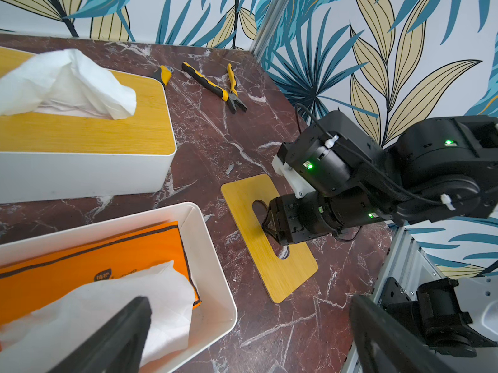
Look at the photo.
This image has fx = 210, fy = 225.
In pixel coordinates with the origin at the top-left and y increasing downward, which has the smaller y value: the yellow lid at (37, 132) or the orange pack at (14, 290)?
Options: the yellow lid | the orange pack
Answer: the yellow lid
For someone looking through this camera's viewfinder, is the yellow lid at (37, 132) on their right or left?
Options: right | left
Answer: left
